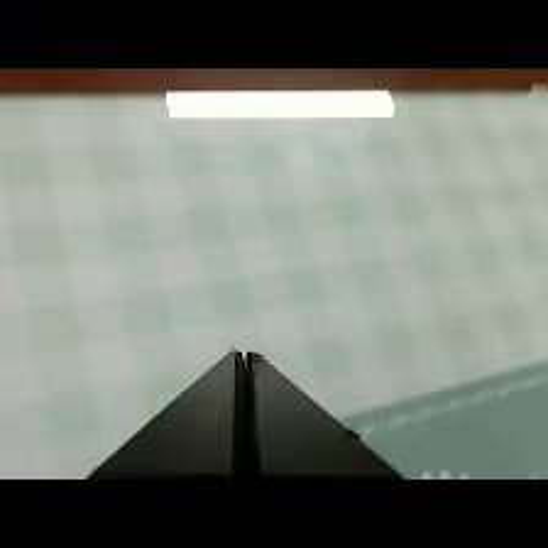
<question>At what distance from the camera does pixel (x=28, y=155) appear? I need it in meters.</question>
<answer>0.515 meters.</answer>
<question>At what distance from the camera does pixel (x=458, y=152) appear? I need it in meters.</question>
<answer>0.691 meters.</answer>
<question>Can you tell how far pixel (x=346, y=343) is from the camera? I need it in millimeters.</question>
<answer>560 millimeters.</answer>
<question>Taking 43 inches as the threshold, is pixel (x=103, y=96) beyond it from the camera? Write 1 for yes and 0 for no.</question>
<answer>0</answer>
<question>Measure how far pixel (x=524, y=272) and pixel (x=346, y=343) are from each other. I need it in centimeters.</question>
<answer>25.5 centimeters.</answer>
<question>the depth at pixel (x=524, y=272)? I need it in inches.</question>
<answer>26.3 inches.</answer>
